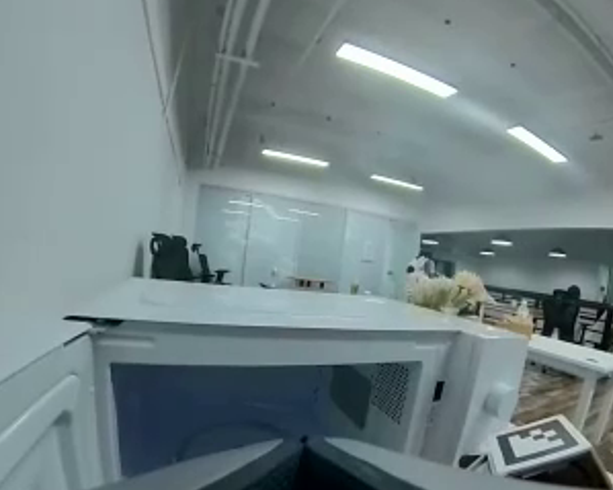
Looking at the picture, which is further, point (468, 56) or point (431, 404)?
point (468, 56)

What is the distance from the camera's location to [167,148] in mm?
2657

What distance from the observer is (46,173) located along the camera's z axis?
649 mm

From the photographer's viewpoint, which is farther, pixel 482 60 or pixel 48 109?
pixel 482 60

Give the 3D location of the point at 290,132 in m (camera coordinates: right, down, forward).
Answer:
(-0.269, -1.923, 5.195)

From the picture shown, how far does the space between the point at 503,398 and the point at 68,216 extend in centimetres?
112.8

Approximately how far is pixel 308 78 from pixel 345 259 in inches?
114.66

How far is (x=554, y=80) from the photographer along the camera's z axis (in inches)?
114.28

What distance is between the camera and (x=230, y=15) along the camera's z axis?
6.259 feet

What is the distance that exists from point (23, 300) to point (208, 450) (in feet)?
1.993

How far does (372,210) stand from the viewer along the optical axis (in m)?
5.597

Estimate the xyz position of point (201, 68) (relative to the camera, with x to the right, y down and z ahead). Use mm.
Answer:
(-1165, -2048, 3276)

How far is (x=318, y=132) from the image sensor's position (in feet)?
17.548

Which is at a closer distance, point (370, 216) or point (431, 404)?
point (431, 404)

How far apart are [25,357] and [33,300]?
766mm

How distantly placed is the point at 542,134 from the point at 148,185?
516.0 cm

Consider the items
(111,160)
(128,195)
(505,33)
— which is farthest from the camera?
(505,33)

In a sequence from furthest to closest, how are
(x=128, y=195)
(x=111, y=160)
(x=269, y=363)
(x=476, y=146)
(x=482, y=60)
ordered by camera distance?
(x=476, y=146) → (x=482, y=60) → (x=128, y=195) → (x=111, y=160) → (x=269, y=363)

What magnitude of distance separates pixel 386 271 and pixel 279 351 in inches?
217.70

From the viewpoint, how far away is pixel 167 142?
2.632 meters

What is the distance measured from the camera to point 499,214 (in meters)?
5.079

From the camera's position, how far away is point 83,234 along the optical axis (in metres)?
0.957

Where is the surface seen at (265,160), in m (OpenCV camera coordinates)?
(-0.681, -1.428, 5.185)
